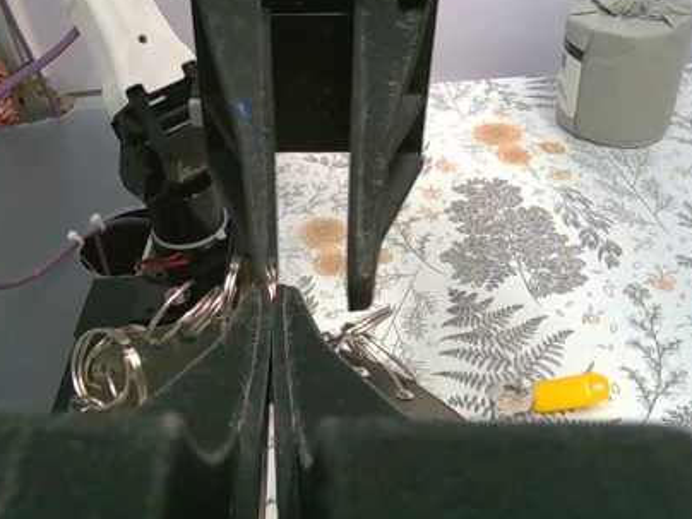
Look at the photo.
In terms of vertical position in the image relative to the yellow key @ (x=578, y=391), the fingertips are further up.
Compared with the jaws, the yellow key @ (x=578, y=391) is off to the right.
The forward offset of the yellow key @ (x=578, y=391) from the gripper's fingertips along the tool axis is 9.6 cm.
